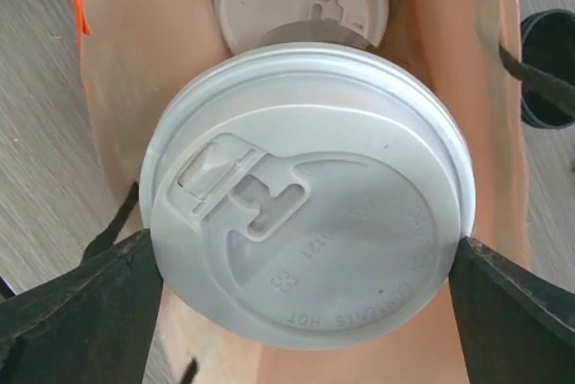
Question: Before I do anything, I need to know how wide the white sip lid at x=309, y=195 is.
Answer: 8.1 cm

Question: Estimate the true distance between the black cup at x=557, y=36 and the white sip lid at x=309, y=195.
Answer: 37.9 cm

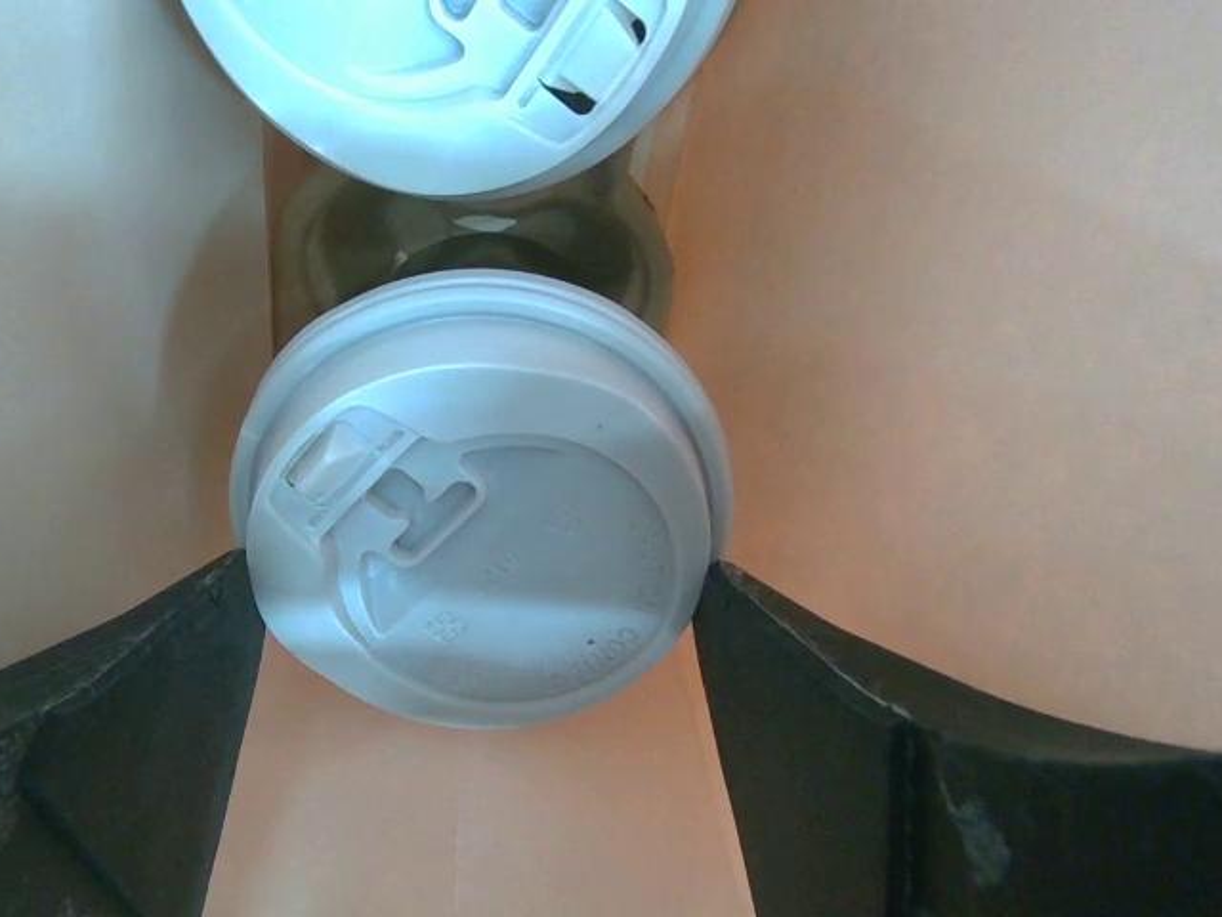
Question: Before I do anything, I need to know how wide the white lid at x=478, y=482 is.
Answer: 7.8 cm

